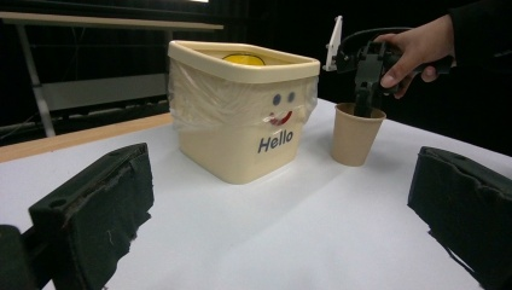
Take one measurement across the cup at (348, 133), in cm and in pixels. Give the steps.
Physical size ≈ 5.8 cm
Endpoints: (334, 130), (374, 140)
Size in the image = √((374 - 334)² + (140 - 130)²) = 41 px
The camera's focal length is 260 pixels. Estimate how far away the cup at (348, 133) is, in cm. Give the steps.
Depth = focal length · physical size / size in the image = 260 · 5.8 / 41 = 36.8 cm
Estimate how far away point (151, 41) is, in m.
1.669
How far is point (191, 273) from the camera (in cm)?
21.4
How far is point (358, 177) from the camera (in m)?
0.378
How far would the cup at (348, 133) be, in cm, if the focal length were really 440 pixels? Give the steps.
Depth = focal length · physical size / size in the image = 440 · 5.8 / 41 = 62.2 cm
